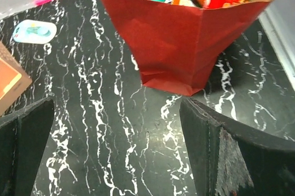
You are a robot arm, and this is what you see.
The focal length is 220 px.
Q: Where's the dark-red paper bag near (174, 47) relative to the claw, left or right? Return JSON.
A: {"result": "right"}
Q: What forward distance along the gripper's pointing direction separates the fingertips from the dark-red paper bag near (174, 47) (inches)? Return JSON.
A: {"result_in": 6.3}
